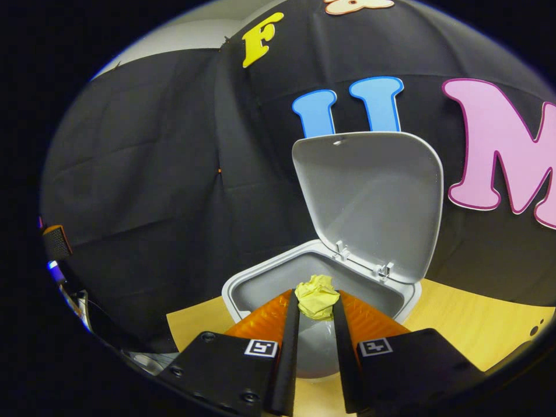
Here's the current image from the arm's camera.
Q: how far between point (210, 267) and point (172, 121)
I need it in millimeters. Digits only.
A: 830
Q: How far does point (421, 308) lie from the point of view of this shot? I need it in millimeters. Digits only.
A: 329
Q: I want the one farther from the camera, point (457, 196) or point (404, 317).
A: point (457, 196)
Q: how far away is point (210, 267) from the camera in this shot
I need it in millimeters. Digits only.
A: 900
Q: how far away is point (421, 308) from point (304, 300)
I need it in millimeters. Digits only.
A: 483
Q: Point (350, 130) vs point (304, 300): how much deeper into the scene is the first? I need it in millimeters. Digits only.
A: 288
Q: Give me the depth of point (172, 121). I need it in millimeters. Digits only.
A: 653
